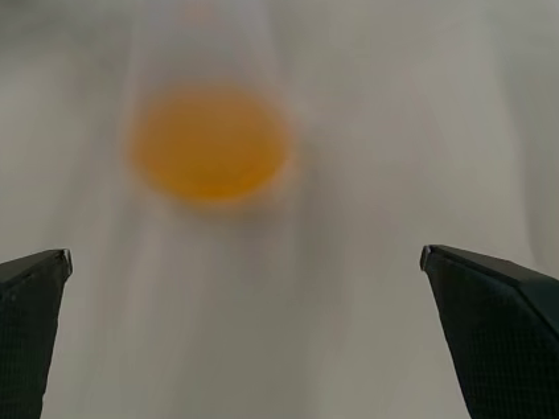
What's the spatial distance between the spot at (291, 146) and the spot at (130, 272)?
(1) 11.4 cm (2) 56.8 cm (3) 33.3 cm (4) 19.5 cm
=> 1
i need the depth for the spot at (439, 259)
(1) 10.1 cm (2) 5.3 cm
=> 1
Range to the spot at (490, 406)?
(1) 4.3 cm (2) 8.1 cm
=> 2
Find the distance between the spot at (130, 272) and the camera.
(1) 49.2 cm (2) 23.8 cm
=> 2
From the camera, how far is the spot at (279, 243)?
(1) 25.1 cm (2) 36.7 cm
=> 1
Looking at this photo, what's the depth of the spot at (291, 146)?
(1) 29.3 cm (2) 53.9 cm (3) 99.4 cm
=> 1
